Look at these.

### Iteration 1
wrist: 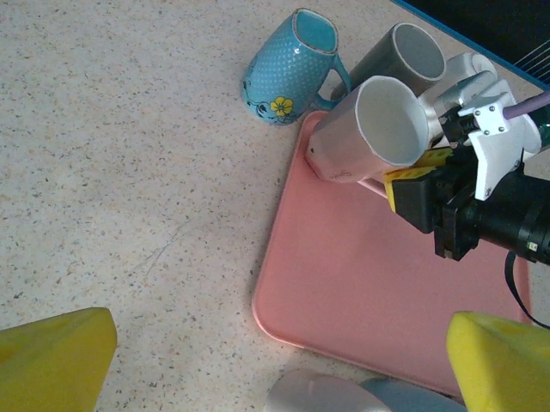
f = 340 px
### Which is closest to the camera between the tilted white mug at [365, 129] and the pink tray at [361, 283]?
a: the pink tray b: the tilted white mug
b

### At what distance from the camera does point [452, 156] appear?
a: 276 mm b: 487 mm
a

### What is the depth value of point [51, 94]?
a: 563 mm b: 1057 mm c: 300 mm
c

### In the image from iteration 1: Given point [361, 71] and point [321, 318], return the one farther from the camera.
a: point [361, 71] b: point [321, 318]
a


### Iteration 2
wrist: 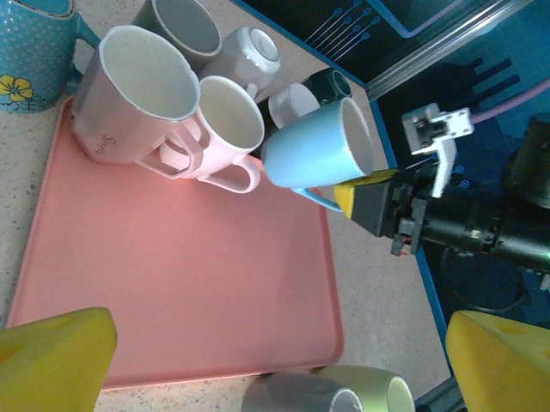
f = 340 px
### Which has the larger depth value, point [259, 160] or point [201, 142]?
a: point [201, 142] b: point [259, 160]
b

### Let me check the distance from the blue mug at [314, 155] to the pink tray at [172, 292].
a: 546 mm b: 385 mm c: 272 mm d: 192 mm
d

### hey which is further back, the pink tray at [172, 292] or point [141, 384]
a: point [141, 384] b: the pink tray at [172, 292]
b

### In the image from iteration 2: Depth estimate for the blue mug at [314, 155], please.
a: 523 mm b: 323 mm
b

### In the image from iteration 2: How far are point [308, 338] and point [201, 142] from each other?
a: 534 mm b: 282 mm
b


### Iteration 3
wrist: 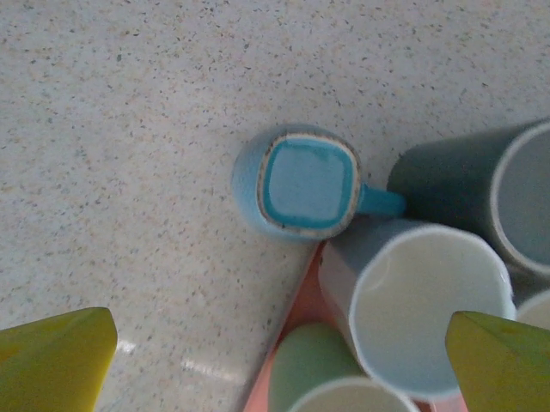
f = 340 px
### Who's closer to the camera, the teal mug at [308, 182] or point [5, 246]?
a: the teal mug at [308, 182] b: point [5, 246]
a

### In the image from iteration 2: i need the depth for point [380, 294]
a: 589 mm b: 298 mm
a

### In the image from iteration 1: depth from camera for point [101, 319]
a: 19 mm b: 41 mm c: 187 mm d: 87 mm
d

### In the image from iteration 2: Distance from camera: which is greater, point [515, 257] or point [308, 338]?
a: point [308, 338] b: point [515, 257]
a

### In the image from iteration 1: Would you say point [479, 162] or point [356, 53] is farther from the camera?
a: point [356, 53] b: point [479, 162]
a

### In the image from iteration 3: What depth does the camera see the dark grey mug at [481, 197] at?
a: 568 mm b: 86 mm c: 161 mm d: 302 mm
c

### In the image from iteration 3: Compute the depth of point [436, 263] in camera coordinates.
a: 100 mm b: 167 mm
b

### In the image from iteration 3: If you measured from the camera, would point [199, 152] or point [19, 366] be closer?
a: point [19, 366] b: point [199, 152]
a

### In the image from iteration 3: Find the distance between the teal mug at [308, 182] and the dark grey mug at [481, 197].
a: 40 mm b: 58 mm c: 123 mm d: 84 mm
d

